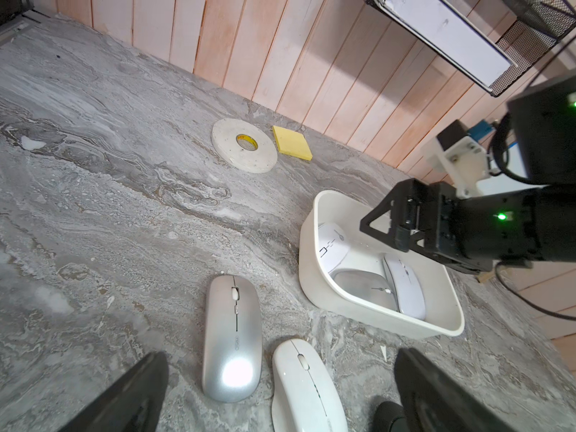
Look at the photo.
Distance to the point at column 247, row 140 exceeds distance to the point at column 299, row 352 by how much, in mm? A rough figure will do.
About 204 mm further away.

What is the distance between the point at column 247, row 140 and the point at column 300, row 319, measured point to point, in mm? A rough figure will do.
About 307 mm, straight-line.

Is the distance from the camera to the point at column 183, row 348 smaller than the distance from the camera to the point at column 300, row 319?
Yep

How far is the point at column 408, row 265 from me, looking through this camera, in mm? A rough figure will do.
About 415 mm.

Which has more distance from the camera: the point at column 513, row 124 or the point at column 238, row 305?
The point at column 238, row 305 is the farther one.

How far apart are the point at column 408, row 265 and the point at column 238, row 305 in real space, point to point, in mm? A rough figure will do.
They're about 308 mm apart.

